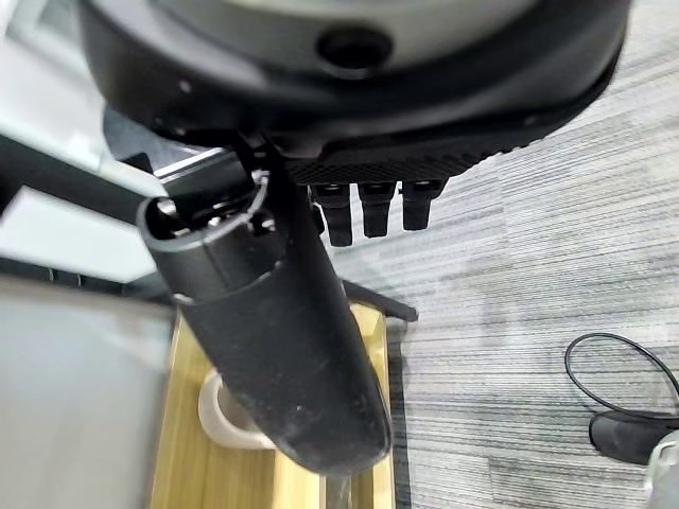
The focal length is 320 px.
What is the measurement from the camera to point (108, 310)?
43.1 centimetres

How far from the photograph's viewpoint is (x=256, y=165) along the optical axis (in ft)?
0.205

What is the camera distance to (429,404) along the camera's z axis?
0.625m

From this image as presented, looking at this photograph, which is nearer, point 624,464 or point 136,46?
point 136,46

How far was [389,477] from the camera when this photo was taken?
53.4cm

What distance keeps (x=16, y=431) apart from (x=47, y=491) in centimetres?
7.7

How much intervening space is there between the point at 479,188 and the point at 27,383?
0.786 metres

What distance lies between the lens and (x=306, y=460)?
0.096m

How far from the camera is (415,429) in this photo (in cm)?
62.7

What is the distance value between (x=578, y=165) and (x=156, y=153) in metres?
0.744

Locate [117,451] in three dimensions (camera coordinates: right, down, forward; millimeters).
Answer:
(-280, 236, 406)

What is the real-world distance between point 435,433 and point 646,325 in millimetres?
386

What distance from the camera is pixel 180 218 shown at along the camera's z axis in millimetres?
64

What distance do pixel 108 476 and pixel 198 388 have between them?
0.136 m

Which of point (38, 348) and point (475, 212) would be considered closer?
point (38, 348)

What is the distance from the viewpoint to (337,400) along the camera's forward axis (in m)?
0.088

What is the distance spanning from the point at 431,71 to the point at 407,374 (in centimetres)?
67.5

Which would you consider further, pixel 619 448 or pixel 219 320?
pixel 619 448

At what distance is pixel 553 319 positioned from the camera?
55.7 centimetres

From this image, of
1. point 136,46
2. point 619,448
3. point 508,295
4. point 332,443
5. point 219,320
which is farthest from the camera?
point 508,295

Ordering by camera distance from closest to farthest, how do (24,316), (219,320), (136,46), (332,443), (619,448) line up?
1. (136,46)
2. (219,320)
3. (332,443)
4. (24,316)
5. (619,448)

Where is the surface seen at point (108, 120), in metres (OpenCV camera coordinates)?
(-0.043, -0.027, 0.060)

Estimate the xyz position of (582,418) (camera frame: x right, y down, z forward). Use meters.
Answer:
(0.383, 0.240, 0.502)
